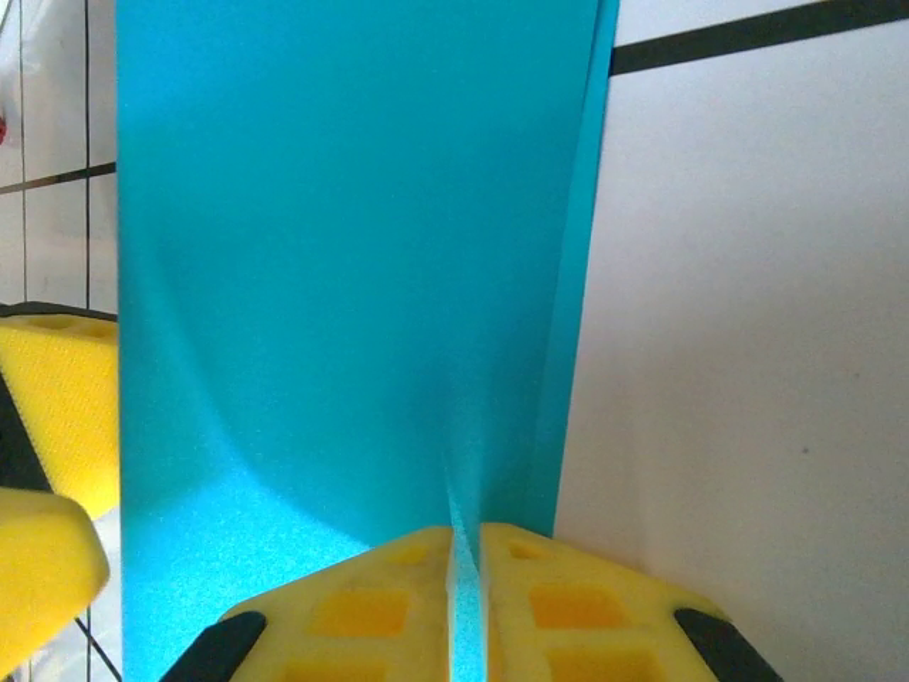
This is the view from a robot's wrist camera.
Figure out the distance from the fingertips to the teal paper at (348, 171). Approximately 73 mm.
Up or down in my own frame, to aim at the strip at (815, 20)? Up, in its own frame.
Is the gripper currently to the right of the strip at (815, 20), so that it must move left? no
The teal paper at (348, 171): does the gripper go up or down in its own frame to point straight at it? Shift up.
